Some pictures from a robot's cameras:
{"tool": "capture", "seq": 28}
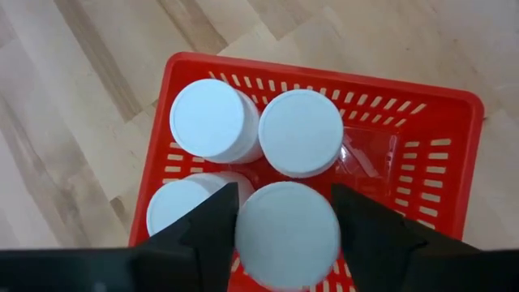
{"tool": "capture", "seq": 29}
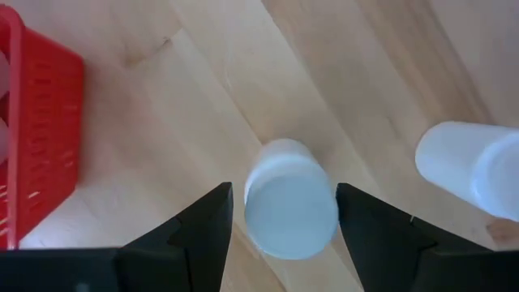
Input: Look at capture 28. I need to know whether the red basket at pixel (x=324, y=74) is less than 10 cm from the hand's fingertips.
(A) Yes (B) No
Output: A
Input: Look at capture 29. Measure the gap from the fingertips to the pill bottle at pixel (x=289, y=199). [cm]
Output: 1.2 cm
